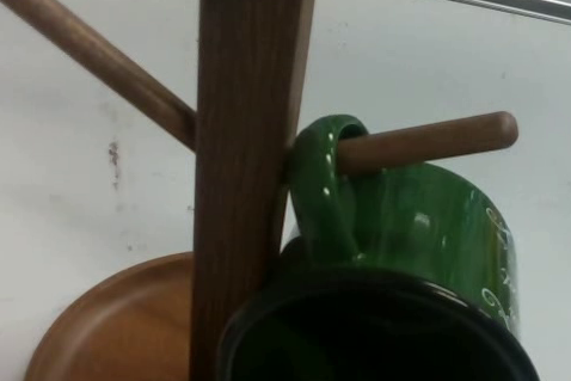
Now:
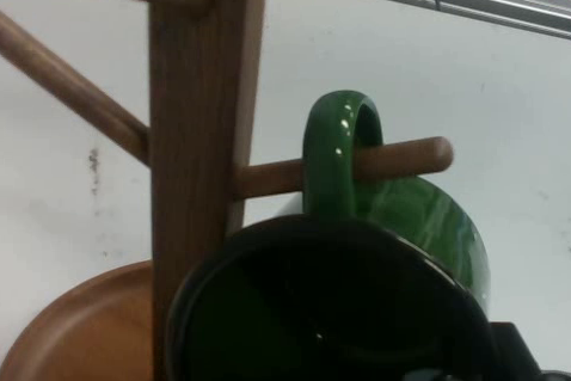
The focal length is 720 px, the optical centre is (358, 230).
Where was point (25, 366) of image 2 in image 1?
[54, 363]
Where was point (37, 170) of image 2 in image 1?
[57, 164]
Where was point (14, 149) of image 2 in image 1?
[33, 144]
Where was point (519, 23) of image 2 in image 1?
[533, 14]
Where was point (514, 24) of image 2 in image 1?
[528, 15]
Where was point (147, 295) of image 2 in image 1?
[179, 291]
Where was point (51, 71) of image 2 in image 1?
[92, 47]
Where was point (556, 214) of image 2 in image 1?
out of view
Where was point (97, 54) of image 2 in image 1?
hidden
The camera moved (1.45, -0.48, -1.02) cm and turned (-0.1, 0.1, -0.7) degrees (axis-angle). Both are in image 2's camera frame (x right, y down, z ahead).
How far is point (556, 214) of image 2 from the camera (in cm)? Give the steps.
Same point in image 1: out of view, so can't triangulate
Depth ≈ 46.2 cm
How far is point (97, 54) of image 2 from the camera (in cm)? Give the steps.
Same point in image 1: hidden, so can't triangulate
Depth ≈ 48.9 cm
